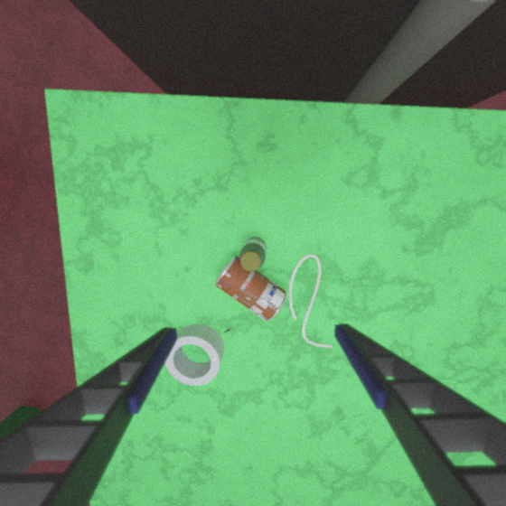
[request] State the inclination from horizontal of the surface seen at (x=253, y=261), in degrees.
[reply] 0
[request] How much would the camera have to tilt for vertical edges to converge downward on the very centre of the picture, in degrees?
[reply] 14
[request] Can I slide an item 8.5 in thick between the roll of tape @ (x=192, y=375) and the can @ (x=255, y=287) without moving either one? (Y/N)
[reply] N
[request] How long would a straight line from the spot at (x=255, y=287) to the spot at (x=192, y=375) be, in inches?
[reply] 9.3
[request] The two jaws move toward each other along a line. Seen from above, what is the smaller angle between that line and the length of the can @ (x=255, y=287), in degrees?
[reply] 37
